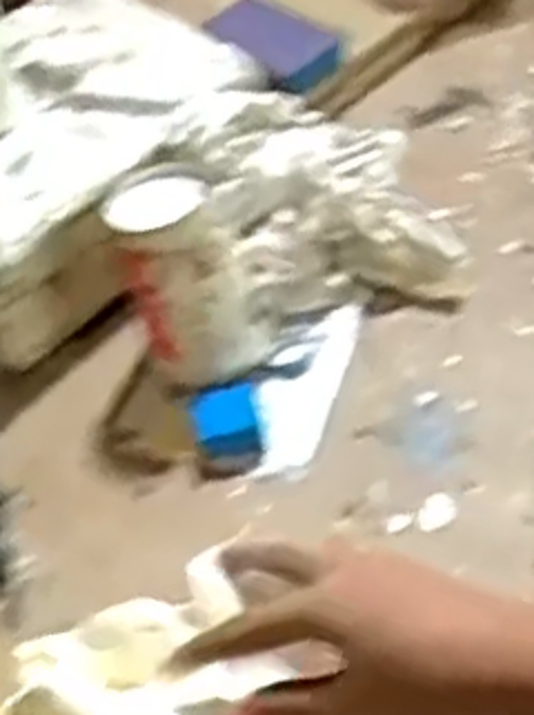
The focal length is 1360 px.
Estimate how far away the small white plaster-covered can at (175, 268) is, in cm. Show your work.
Edges: (143, 176), (224, 382)
Physical size: about 13.8 cm
Size in pixels = sqrt((224 - 143)^2 + (382 - 176)^2) = 221 px
Depth = focal length * physical size / size in pixels = 1360 * 13.8 / 221 = 84.9 cm
